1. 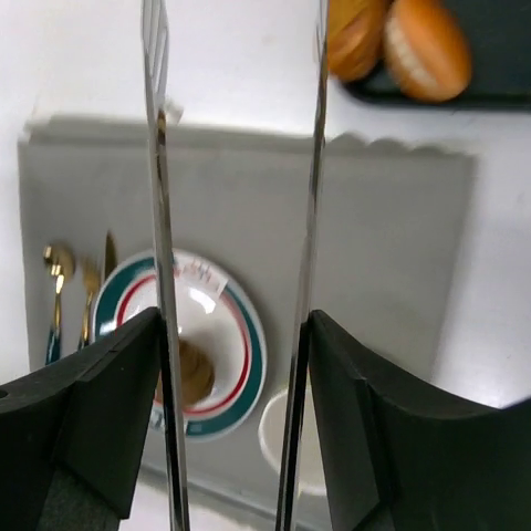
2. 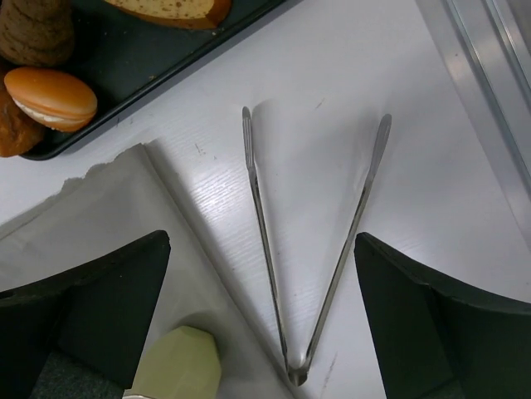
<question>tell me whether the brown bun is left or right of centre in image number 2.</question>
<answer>left</answer>
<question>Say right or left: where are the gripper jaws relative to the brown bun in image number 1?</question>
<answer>left</answer>
